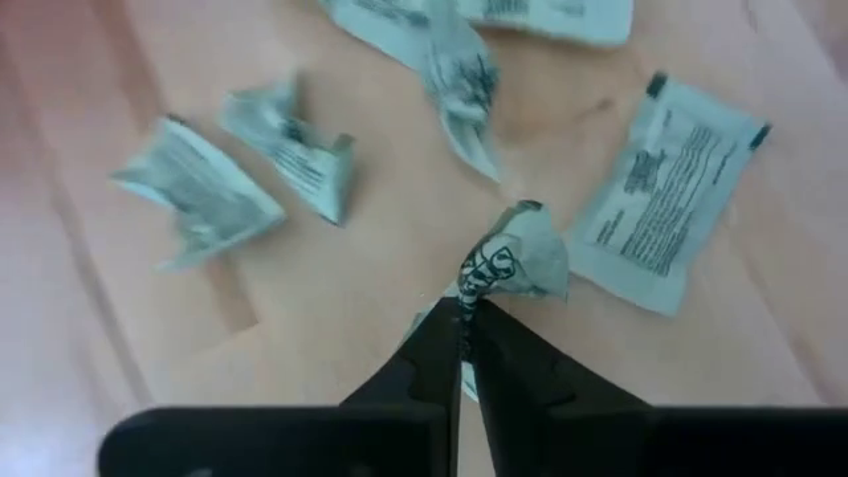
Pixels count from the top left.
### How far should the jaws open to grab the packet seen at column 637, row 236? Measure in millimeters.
Roughly 30 mm.

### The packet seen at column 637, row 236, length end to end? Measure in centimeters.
Roughly 5.9 cm.

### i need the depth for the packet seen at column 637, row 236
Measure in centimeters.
Estimated at 11.4 cm.

